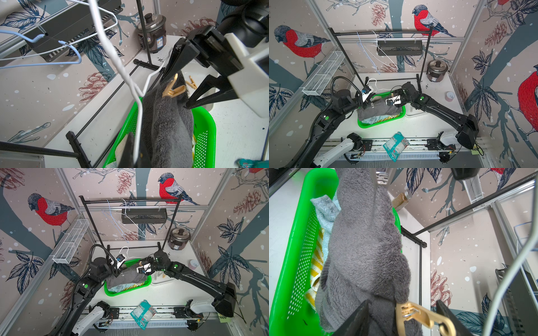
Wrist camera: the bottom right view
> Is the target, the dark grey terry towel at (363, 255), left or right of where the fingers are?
Looks like left.
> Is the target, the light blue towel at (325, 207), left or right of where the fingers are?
Looks like left.
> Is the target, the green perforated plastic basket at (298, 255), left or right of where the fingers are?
Looks like left.
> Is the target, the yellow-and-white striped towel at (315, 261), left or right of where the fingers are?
Looks like left.
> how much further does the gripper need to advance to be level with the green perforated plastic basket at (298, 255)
Estimated 8.0 cm.
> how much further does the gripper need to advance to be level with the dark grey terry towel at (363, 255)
2.9 cm forward.
